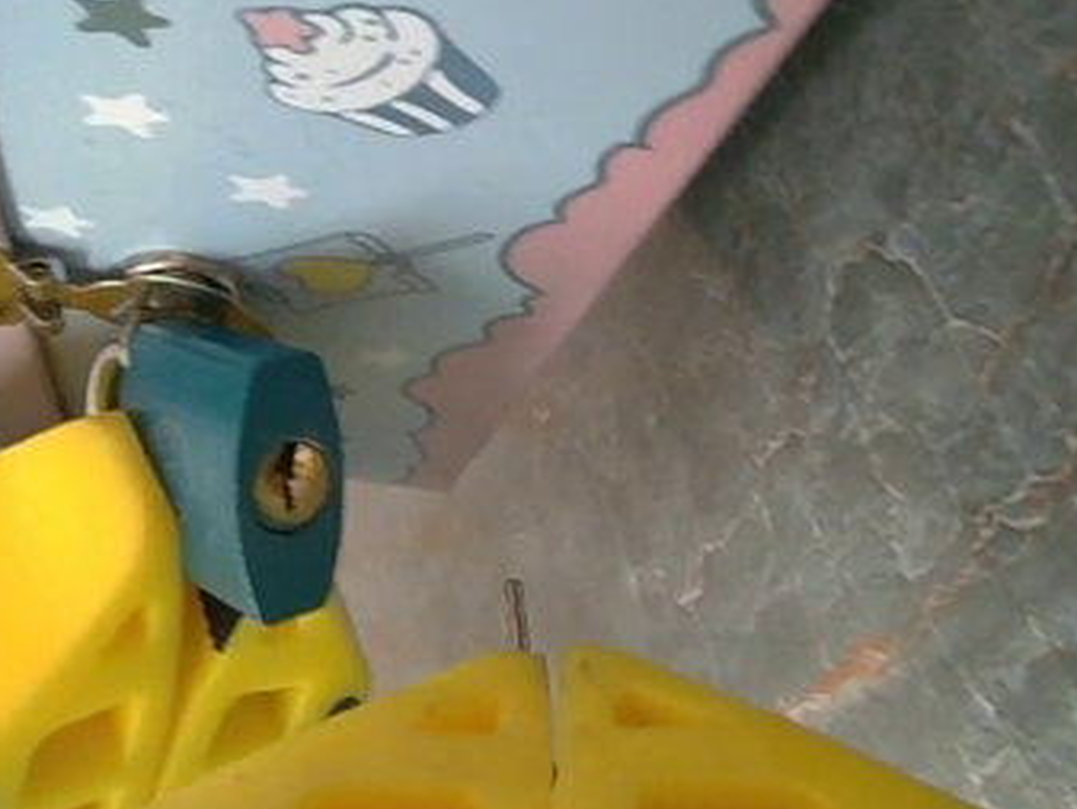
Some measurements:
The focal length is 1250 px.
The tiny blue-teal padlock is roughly 17 mm across.
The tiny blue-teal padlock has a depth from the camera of 111 mm.
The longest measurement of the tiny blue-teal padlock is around 25 mm.
